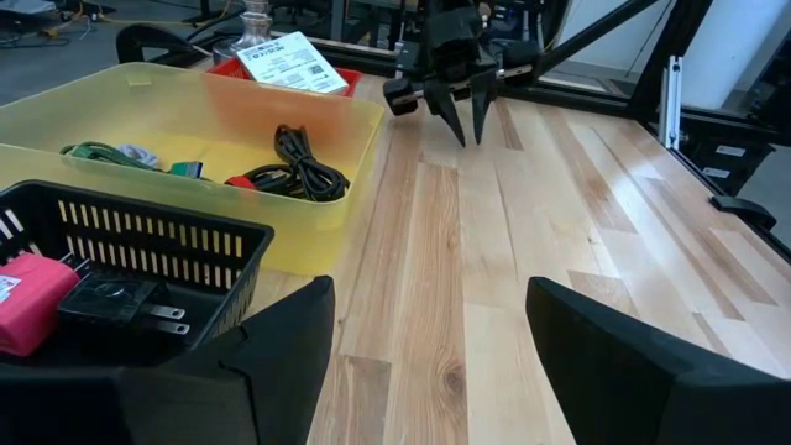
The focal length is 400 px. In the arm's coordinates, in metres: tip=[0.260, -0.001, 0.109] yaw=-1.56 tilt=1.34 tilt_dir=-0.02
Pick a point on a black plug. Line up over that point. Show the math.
Black plug: pixel (124, 304)
Going straight down, the gripper lands: below the image
Error right in the image: about -0.138 m
Error up in the image: about 0.064 m
Image right, in the arm's axes = (cos(yaw), sin(yaw)) = (cos(-1.56), sin(-1.56)) = (0.011, -1.000)
Image up, in the arm's axes = (-sin(yaw), cos(yaw)) = (1.000, 0.011)
Move = error right * image right + error up * image up = -0.138 * (0.011, -1.000) + 0.064 * (1.000, 0.011) = (0.062, 0.139) m
Target = tip + move = (0.260, -0.001) + (0.062, 0.139) = (0.322, 0.138) m
Distance to move = sqrt(0.062^2 + 0.139^2) = 0.152 m
Lined up to begin with (within 0.02 m)? 0.152 >= 0.02, so no
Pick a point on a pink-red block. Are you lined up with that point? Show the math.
Pink-red block: pixel (30, 303)
Going straight down, the gripper lands: below the image
Error right in the image: about -0.181 m
Error up in the image: about 0.061 m
Image right, in the arm's axes = (cos(yaw), sin(yaw)) = (cos(-1.56), sin(-1.56)) = (0.011, -1.000)
Image up, in the arm's axes = (-sin(yaw), cos(yaw)) = (1.000, 0.011)
Move = error right * image right + error up * image up = -0.181 * (0.011, -1.000) + 0.061 * (1.000, 0.011) = (0.059, 0.182) m
Target = tip + move = (0.260, -0.001) + (0.059, 0.182) = (0.319, 0.181) m
Distance to move = sqrt(0.059^2 + 0.182^2) = 0.191 m
Lined up (within 0.02 m)? 0.191 >= 0.02, so no
